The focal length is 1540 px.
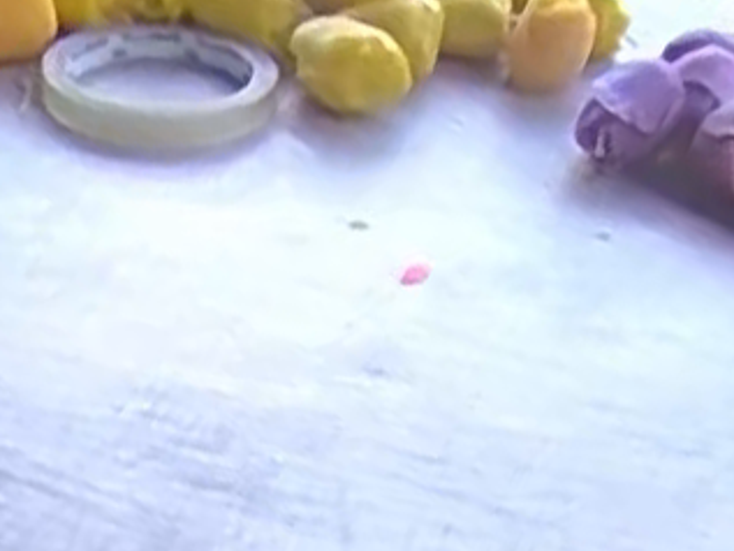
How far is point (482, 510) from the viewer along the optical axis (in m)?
0.405

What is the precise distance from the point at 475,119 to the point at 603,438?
0.213 metres

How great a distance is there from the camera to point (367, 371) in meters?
0.453

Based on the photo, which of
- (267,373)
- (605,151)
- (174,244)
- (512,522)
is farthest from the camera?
(605,151)

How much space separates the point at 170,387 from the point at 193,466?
0.038 metres

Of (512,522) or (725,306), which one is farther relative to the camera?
(725,306)

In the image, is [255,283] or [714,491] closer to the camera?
[714,491]

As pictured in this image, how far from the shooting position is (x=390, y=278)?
1.637 feet

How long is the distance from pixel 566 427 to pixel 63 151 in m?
0.222

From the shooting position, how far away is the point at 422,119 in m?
0.613

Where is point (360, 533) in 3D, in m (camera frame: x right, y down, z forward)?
(-0.002, 0.066, 0.394)

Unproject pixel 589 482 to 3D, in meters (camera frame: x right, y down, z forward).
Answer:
(0.060, 0.056, 0.421)

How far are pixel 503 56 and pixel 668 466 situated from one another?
0.874ft

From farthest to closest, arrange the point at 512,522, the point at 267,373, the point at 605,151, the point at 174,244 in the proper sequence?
the point at 605,151
the point at 174,244
the point at 267,373
the point at 512,522

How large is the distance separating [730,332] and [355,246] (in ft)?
0.409

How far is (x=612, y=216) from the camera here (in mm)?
560

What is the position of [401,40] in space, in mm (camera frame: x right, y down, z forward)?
(13, -91, 603)

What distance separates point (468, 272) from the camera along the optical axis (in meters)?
0.505

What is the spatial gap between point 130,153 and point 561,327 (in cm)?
17.8

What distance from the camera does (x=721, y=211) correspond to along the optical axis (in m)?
0.565

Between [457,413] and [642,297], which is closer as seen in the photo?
[457,413]

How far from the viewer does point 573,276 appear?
51.7 cm

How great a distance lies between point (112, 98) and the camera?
0.601 meters
